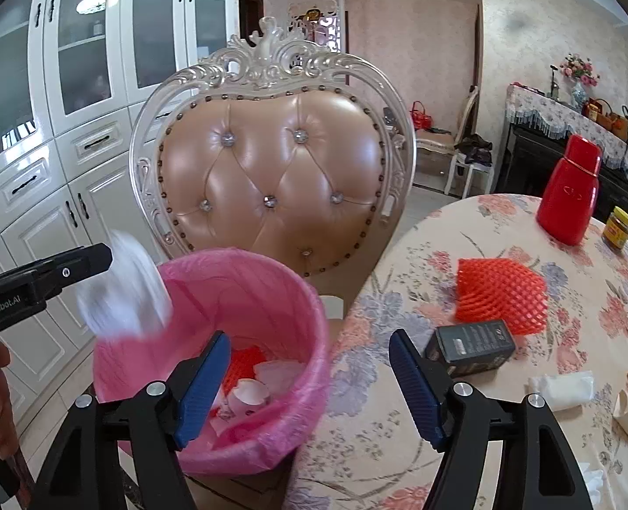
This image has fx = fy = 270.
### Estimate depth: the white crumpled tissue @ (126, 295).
Roughly 6.1 inches.

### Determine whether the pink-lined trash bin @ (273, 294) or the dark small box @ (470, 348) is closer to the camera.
The dark small box.

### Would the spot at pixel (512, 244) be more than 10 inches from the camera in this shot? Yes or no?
Yes.

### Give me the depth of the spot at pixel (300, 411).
Roughly 6.6 inches.

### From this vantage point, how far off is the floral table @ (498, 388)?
Roughly 7.8 inches.

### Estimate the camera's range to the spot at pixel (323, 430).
Roughly 7.4 inches.

